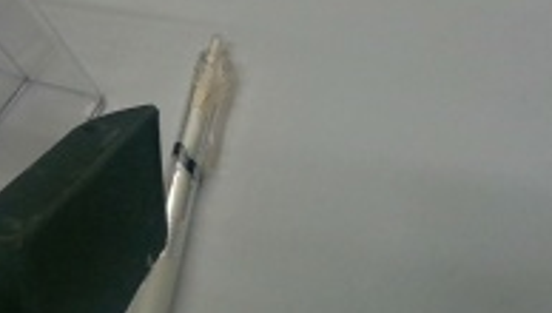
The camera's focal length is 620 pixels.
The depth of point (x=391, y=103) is 8.8 inches.
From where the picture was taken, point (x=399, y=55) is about 9.3 inches away.
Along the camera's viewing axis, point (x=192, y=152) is 9.0 inches out.
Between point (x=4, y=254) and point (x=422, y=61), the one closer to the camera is point (x=4, y=254).
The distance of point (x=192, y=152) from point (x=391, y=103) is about 2.9 inches.
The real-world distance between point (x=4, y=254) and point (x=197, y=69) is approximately 7.3 inches.
